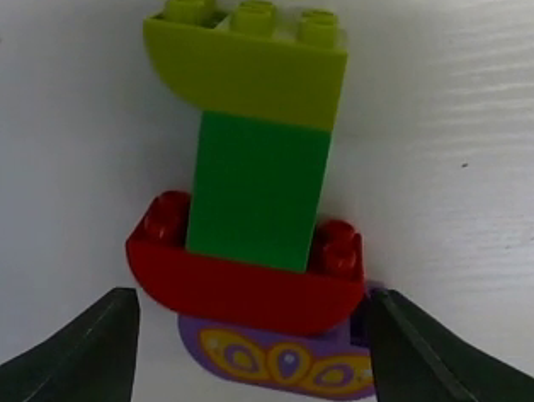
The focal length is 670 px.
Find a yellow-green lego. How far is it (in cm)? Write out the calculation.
Position in the image: (257, 63)
Edge pixels: (145, 41), (343, 74)
Span in the image = √((343 - 145)² + (74 - 41)²) = 201 px
Actual span ≈ 4.5 cm
Depth = focal length · actual span / span in the image = 670 · 4.5 / 201 = 15.0 cm
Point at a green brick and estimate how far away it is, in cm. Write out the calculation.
Position in the image: (261, 167)
Edge pixels: (194, 180), (316, 202)
Span in the image = √((316 - 194)² + (202 - 180)²) = 124 px
Actual span ≈ 3.0 cm
Depth = focal length · actual span / span in the image = 670 · 3.0 / 124 = 16.2 cm
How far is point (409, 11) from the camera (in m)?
0.175
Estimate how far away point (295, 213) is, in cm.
16.6
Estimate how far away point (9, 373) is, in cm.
9.4
